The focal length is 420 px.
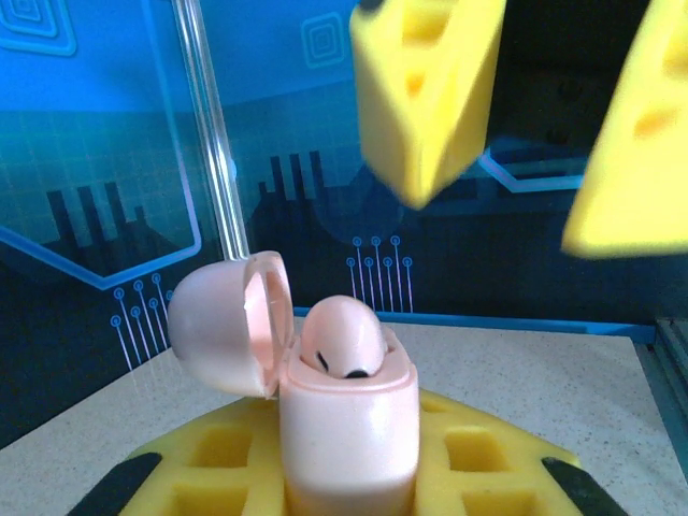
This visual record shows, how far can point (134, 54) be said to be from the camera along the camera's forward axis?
687 millimetres

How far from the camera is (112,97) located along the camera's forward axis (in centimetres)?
65.4

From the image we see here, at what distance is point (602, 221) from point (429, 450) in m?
0.042

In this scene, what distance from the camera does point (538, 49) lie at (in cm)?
11.9

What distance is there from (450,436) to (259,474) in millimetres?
30

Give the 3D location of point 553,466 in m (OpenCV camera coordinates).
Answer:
(0.030, 0.029, 0.059)

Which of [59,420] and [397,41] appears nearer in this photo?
[397,41]

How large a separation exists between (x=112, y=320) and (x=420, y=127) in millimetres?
701

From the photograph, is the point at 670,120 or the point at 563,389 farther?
the point at 563,389

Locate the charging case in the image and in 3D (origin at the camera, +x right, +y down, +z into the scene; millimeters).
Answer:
(349, 430), at (1, 21, 51)

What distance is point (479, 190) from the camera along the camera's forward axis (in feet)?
2.141

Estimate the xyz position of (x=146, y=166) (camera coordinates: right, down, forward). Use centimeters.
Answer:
(-33.7, -15.6, 71.0)

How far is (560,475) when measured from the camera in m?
0.057

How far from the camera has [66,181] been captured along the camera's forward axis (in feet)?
1.937

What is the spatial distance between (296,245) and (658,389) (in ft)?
1.982

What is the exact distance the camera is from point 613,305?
0.615 m

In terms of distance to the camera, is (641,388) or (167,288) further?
(167,288)

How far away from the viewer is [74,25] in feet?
1.971
